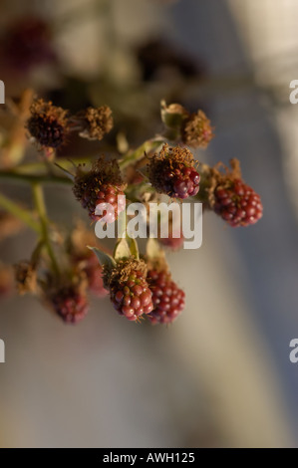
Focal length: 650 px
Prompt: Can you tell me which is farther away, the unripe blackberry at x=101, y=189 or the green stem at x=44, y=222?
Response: The green stem.

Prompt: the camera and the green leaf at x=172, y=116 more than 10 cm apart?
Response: Yep.

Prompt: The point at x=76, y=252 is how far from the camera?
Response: 20.8 cm.

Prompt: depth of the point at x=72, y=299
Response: 19.2 cm.

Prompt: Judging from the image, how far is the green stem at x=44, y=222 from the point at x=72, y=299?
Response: 2.6 cm.

